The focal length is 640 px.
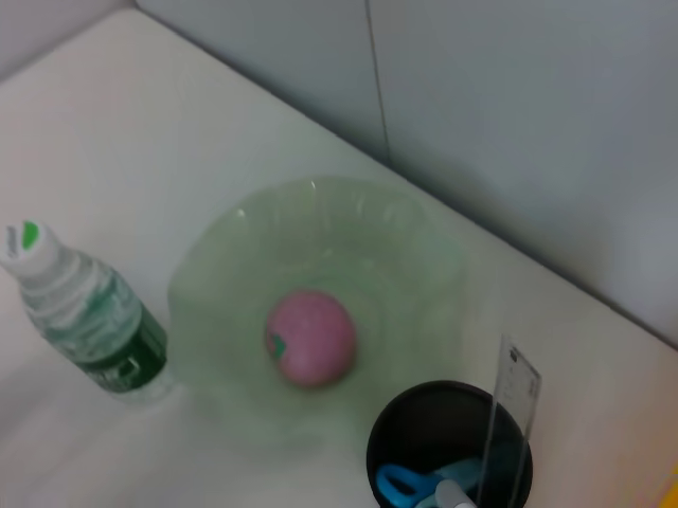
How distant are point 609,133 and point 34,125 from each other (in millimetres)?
570

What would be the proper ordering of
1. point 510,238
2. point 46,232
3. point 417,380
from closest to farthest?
point 46,232
point 417,380
point 510,238

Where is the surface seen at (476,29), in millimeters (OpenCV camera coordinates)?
(81, -141, 401)

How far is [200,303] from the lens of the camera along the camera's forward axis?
0.476 metres

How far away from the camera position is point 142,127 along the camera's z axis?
65.2 centimetres

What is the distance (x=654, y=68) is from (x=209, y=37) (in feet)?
1.651

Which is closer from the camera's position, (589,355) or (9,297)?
(589,355)

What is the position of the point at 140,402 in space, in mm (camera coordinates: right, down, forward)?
(-152, 108, 476)

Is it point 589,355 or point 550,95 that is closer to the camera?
point 550,95

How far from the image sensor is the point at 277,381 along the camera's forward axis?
468mm

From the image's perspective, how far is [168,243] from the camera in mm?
561

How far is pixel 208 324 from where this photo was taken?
1.549ft

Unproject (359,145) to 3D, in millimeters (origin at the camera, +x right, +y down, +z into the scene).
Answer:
(13, -107, 616)

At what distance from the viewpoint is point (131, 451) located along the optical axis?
45.8 centimetres

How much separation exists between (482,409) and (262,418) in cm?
17.7

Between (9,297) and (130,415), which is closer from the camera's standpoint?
(130,415)

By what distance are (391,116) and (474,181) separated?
9.3cm

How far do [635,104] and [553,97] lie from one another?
0.053 m

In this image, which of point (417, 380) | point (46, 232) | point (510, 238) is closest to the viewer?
point (46, 232)

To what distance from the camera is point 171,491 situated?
1.435 ft

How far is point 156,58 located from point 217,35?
82 millimetres

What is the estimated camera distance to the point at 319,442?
44.3 centimetres

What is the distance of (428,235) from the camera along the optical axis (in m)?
0.467
